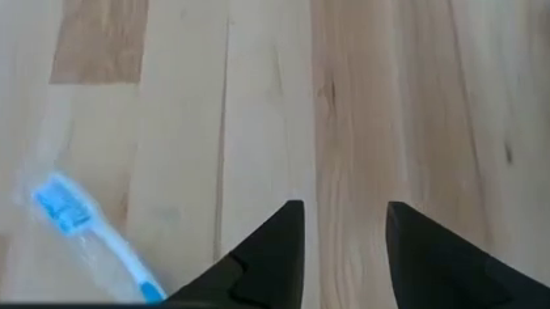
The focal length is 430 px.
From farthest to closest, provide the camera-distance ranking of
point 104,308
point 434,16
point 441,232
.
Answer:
point 434,16 > point 441,232 > point 104,308

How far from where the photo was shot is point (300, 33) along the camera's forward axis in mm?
222

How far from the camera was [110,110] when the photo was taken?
21.5 cm

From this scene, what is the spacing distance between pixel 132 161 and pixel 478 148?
0.544 feet

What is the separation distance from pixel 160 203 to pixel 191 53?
3.09 inches

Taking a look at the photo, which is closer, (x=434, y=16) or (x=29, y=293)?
(x=29, y=293)

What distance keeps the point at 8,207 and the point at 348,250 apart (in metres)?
0.157

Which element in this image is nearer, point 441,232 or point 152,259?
point 441,232

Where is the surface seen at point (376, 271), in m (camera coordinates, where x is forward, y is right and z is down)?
(0.186, 0.045, 0.052)

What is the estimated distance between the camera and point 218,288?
0.064m

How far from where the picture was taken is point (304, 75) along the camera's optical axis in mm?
215

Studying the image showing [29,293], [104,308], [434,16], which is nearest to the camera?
[104,308]

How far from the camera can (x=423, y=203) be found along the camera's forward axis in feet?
0.634

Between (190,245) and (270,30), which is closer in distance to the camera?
(190,245)

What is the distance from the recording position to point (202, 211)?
198mm

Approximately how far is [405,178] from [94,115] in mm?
154

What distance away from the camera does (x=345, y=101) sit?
0.688ft

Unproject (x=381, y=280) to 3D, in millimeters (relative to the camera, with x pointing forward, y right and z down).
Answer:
(185, 47, 56)

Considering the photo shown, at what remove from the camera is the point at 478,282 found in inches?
2.49

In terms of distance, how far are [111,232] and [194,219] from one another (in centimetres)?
3.6

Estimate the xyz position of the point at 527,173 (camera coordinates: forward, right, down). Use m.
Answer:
(0.194, 0.120, 0.009)

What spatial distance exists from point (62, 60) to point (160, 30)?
52mm

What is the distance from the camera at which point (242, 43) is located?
0.727 feet
